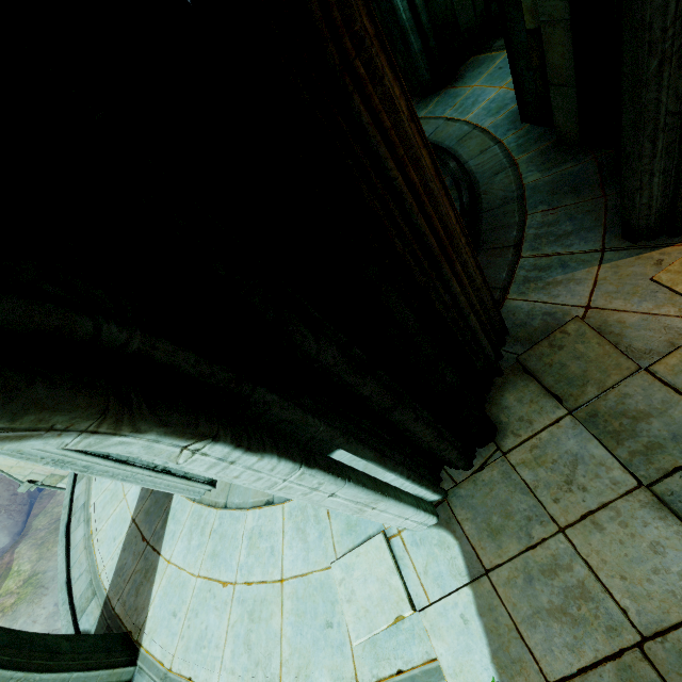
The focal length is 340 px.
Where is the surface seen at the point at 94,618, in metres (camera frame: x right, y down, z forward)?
(-4.33, 4.87, 5.98)

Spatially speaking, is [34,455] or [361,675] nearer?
[361,675]

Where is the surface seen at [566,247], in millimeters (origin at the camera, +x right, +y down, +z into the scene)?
(2959, -1224, 4477)

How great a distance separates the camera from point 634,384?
3342 mm

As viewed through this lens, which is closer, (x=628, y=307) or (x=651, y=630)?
(x=651, y=630)

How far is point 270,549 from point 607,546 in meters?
3.89

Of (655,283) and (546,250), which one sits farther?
(546,250)

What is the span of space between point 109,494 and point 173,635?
4075 millimetres

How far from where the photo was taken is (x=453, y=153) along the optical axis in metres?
6.86

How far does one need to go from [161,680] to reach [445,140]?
10.4 meters

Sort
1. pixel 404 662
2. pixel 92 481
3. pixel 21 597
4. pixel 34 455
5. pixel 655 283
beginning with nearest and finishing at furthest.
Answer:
1. pixel 404 662
2. pixel 655 283
3. pixel 34 455
4. pixel 92 481
5. pixel 21 597

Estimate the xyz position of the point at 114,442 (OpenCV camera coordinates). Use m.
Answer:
(-0.93, 0.42, 1.40)

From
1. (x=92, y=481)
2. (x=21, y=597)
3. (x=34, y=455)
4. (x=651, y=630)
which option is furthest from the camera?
(x=21, y=597)

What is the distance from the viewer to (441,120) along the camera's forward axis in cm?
773

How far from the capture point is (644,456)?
9.98 feet

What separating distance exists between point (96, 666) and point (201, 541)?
183 centimetres

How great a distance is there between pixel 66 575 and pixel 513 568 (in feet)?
28.1

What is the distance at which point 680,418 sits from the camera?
304 cm

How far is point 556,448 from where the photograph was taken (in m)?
3.42

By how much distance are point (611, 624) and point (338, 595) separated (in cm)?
257

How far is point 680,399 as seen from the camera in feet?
10.2

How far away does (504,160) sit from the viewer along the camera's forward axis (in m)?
5.95

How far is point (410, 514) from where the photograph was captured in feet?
10.7
